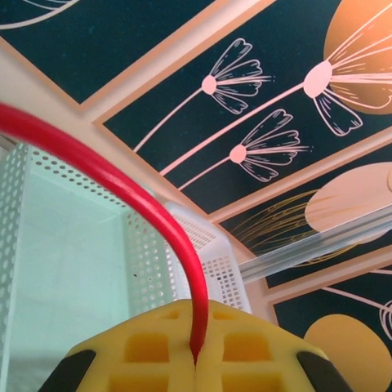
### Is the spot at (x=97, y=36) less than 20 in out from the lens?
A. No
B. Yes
B

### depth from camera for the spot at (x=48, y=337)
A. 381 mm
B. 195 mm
A

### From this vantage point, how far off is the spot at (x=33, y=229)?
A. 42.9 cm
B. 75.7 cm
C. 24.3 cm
A

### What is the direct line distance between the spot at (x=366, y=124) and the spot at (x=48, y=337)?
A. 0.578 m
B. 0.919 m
A

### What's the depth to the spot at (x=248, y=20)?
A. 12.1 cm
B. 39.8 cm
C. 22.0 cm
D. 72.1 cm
B

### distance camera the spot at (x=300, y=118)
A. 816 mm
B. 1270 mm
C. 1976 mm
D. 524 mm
D

